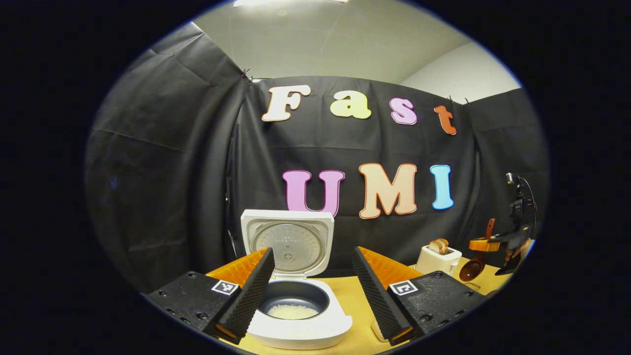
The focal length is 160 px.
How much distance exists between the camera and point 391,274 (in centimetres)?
8.4

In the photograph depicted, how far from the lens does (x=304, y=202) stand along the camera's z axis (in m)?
0.746

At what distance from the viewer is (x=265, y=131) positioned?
818mm

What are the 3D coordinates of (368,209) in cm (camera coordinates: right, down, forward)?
(25.3, 16.5, 70.3)

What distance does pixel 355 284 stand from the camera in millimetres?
491

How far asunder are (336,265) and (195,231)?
690 mm

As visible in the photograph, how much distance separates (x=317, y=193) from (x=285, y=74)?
1.022 meters

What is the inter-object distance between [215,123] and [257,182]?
413mm

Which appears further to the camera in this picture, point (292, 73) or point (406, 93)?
point (292, 73)

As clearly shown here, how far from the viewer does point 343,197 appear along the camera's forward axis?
0.724 metres

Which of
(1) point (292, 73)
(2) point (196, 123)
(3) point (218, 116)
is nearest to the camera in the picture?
(2) point (196, 123)

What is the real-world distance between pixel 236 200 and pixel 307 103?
0.722 meters

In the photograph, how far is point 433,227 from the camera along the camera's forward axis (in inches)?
25.71

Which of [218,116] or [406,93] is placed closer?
[218,116]

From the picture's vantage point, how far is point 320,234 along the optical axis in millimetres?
379

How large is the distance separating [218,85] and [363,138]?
0.837 metres

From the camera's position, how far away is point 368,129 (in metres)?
0.751

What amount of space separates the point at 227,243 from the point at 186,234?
0.278 m

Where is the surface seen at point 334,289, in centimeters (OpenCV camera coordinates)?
(7.7, 48.3, 46.0)

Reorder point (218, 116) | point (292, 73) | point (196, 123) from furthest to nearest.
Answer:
point (292, 73)
point (218, 116)
point (196, 123)

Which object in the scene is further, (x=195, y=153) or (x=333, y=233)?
(x=333, y=233)

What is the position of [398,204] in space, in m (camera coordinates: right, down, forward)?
(0.419, 0.146, 0.697)

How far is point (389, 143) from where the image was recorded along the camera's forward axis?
2.413ft
